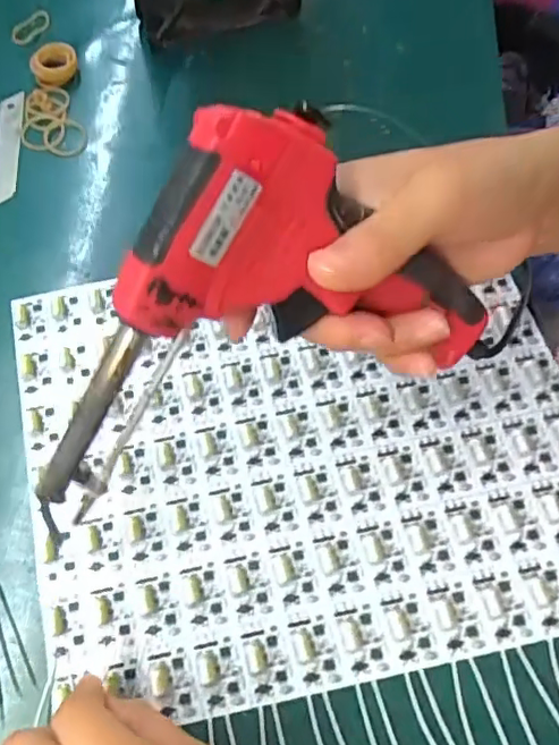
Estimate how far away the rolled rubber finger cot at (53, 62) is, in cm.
46.7
